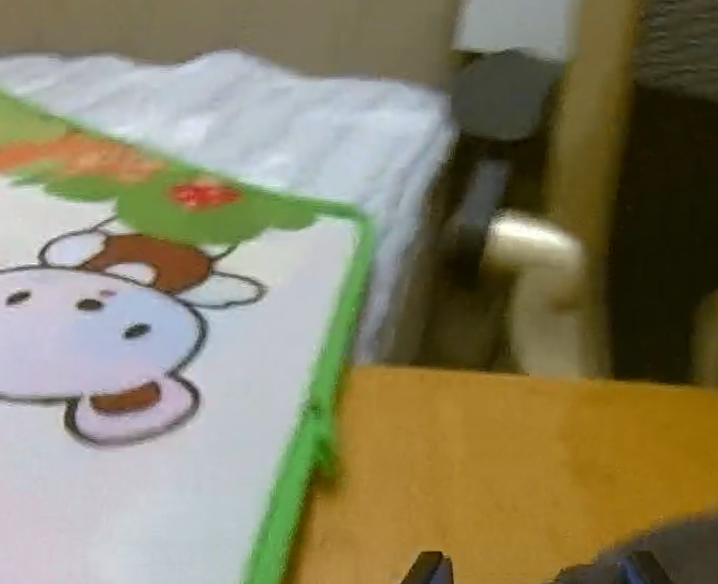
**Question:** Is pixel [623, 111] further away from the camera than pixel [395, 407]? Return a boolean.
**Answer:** true

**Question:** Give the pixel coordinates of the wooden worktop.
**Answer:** [530, 454]

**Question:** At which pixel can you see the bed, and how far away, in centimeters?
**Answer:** [273, 132], 86.9 cm

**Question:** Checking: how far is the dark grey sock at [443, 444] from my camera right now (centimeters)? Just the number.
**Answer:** dark grey sock not visible

